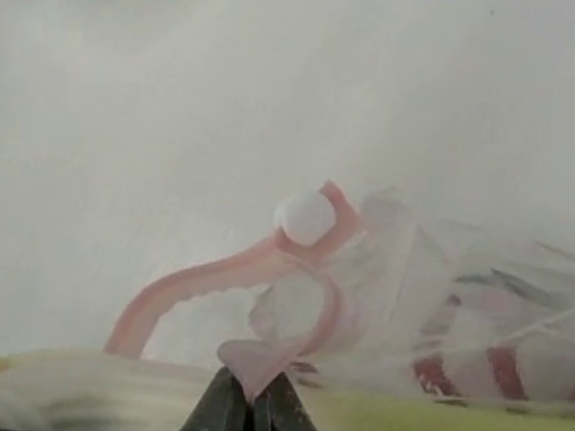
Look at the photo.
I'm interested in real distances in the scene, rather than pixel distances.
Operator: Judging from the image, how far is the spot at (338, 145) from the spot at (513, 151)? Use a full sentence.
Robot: distance from the spot at (338, 145) to the spot at (513, 151) is roughly 90 millimetres
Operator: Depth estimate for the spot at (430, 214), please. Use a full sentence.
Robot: Relative to the camera, the spot at (430, 214) sits at a depth of 388 millimetres.
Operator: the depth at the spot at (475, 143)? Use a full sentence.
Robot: The spot at (475, 143) appears at a camera distance of 393 millimetres.
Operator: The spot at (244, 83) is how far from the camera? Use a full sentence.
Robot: The spot at (244, 83) lies at roughly 446 millimetres from the camera.
